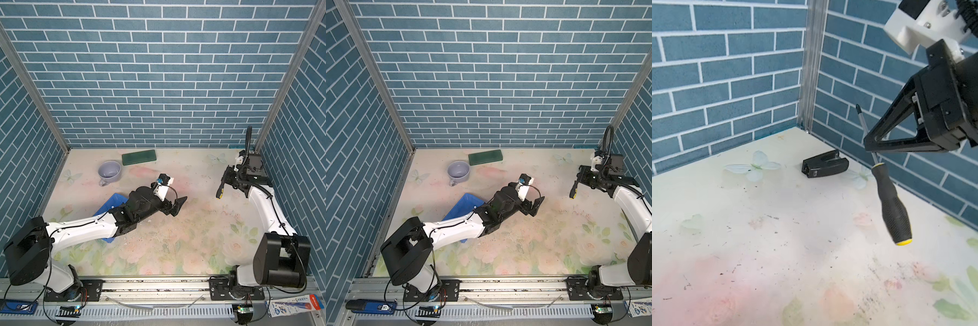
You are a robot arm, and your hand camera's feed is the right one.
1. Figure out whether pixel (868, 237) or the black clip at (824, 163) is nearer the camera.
pixel (868, 237)
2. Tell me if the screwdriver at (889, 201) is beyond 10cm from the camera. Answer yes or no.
yes
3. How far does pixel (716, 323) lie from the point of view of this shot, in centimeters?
27.5cm
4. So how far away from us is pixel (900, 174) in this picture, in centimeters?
61.4cm
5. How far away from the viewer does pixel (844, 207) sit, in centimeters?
47.3cm
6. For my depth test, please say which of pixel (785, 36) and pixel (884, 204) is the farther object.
pixel (785, 36)
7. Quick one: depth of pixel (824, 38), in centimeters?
65.6cm
